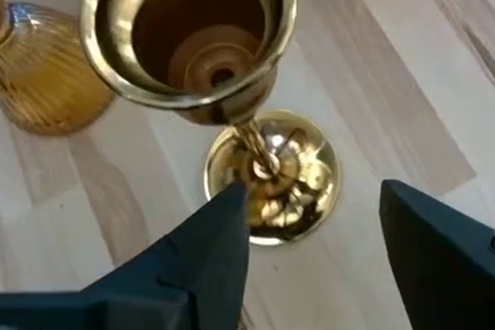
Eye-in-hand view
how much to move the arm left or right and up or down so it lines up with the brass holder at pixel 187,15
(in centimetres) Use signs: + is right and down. [-4.1, -4.2]
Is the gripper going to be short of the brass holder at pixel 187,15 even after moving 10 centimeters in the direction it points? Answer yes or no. No
